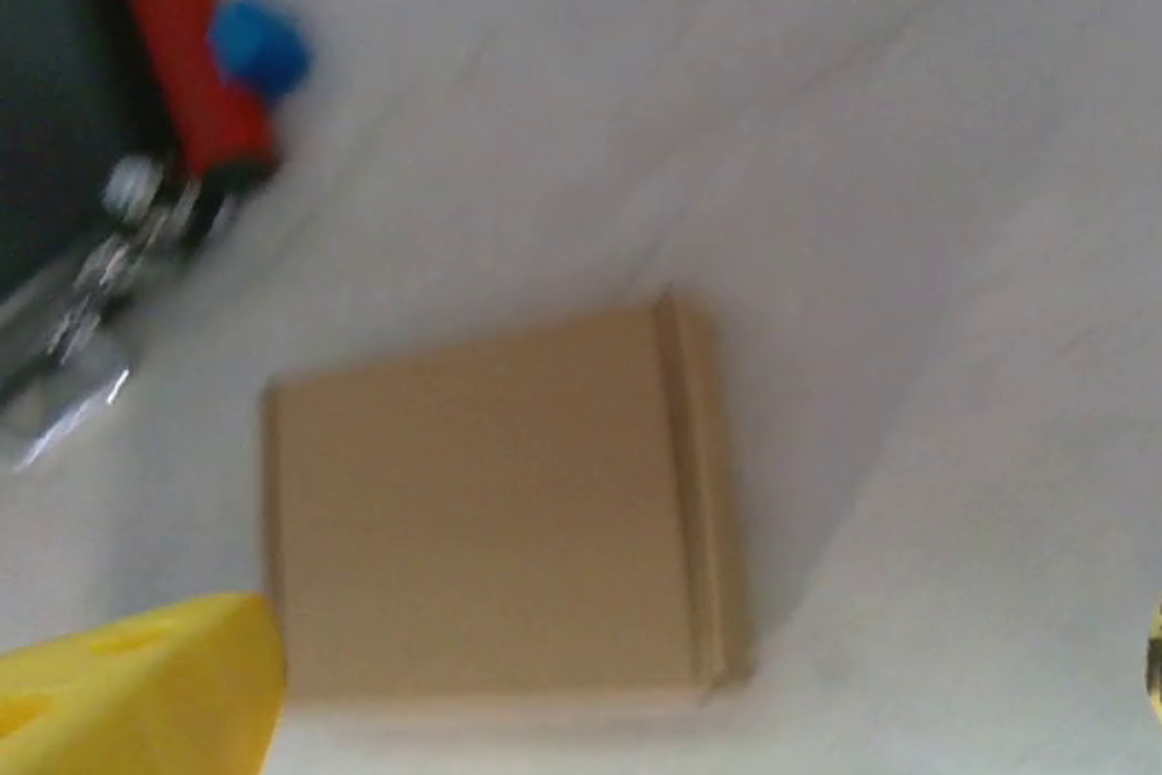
In this photo, the way the cardboard at x=499, y=514 must go, left or right, to reach the red roll is left.
Sliding the cardboard at x=499, y=514 over to the red roll would move it in the image in this vertical direction: up.
